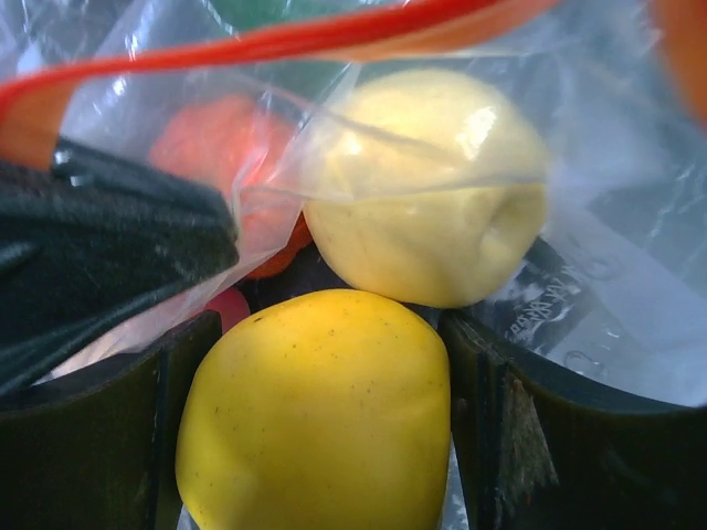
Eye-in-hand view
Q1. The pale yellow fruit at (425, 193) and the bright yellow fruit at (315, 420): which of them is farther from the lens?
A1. pale yellow fruit

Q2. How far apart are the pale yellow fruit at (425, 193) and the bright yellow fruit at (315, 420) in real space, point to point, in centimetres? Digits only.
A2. 6.2

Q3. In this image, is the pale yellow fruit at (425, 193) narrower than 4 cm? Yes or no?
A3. no

